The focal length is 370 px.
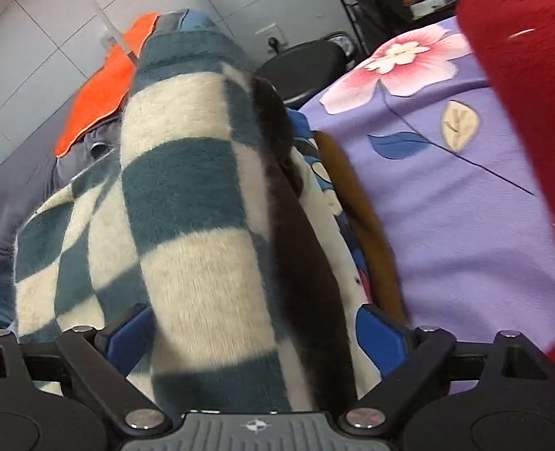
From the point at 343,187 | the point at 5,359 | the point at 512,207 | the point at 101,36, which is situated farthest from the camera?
the point at 101,36

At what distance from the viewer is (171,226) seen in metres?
0.143

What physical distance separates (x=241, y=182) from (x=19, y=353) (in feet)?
0.350

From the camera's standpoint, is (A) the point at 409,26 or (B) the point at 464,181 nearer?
(B) the point at 464,181

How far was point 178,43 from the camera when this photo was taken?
7.14 inches

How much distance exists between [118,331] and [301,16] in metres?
1.345

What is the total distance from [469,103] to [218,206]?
0.220 m

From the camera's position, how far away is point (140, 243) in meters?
0.147

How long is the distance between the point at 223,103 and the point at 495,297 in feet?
0.590

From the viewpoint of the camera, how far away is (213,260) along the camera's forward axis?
0.450ft

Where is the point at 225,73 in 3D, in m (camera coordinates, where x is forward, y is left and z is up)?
(0.177, 0.025, 0.076)

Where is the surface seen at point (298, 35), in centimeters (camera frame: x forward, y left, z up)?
(124.6, -8.5, 68.6)

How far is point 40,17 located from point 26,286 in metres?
1.384

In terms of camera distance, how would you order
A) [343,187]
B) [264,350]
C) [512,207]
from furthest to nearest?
[343,187], [512,207], [264,350]

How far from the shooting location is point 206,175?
5.89 inches

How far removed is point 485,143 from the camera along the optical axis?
0.766 ft

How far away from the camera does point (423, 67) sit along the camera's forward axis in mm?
301

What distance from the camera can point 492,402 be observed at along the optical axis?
5.7 centimetres

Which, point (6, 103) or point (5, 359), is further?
point (6, 103)

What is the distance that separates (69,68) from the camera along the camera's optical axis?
4.121ft

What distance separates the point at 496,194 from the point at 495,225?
23 mm

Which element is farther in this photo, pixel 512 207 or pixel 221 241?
pixel 512 207

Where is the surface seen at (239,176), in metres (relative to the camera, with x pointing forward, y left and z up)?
(0.154, 0.016, 0.020)
